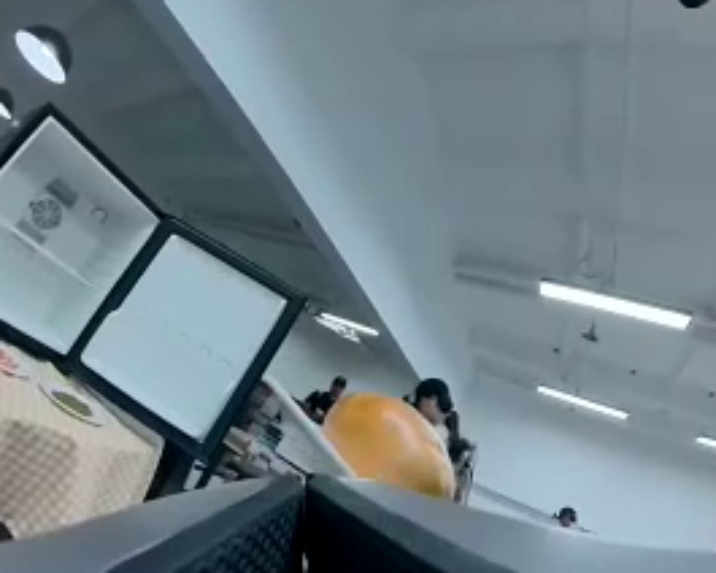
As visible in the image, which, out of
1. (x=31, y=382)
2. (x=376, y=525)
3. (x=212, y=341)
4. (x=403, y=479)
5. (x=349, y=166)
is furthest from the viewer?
(x=349, y=166)

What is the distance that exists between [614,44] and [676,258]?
2.155 meters

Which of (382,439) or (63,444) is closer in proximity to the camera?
(382,439)

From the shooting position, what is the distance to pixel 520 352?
5755mm

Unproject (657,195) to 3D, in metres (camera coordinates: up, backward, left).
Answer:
(0.725, -3.059, -2.529)

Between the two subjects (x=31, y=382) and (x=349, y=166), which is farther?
(x=349, y=166)

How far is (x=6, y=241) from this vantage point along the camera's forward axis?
832mm

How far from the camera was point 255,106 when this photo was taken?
2.088 m

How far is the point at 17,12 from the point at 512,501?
27.080ft

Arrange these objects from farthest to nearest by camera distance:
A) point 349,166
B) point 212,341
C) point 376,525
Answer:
point 349,166
point 212,341
point 376,525

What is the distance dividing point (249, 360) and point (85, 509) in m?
0.474

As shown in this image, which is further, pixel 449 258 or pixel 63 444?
pixel 449 258

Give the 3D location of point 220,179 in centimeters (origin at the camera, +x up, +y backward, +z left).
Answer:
(131.0, -466.4, 166.2)

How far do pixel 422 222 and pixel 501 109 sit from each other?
4.250 ft

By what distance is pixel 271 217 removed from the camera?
4894 mm

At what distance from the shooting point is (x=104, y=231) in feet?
3.468

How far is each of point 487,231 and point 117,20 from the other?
4.214m

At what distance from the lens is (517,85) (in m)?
2.911

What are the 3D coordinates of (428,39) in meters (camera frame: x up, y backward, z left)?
(1.911, -2.884, -0.590)

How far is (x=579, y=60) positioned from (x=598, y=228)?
65.58 inches

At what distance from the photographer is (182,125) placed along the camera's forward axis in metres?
3.973

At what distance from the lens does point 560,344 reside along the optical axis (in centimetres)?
512.5

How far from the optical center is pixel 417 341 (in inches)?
180.05
